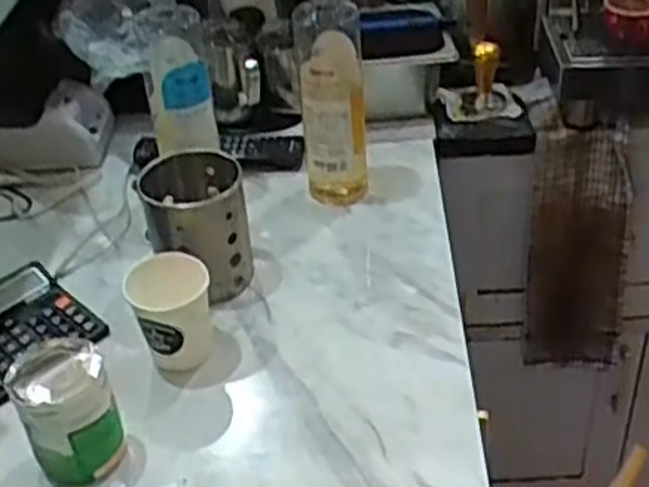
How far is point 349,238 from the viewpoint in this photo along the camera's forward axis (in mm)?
1007

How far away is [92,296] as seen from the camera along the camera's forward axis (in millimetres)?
937

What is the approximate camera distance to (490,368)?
140.5 cm

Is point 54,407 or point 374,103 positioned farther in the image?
point 374,103

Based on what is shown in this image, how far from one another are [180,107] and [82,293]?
0.23 m

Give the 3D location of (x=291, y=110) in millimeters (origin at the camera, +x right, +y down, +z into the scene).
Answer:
(-44, -179, 1217)

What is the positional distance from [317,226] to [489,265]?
0.33 m

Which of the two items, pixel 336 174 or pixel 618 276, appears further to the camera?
pixel 618 276

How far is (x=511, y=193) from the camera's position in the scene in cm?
116.4

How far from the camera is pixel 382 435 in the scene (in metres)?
0.78

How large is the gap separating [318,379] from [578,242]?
0.53m

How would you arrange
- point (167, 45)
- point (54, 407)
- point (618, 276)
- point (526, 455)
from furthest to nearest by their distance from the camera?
point (526, 455) → point (618, 276) → point (167, 45) → point (54, 407)

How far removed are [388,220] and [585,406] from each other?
594 millimetres

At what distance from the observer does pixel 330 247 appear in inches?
39.25

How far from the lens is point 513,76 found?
4.094 feet

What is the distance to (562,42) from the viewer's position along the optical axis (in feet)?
3.81

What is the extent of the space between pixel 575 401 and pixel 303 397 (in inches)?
29.10

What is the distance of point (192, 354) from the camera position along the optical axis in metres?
0.84

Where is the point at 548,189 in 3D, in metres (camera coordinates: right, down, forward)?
(0.290, -0.070, 1.152)

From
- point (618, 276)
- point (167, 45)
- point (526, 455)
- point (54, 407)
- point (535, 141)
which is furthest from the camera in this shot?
point (526, 455)

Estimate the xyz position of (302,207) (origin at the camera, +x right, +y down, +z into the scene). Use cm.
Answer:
(-2.6, -4.3, 107.3)

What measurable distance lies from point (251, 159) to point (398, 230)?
24.5cm

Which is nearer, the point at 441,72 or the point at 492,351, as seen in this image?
the point at 441,72
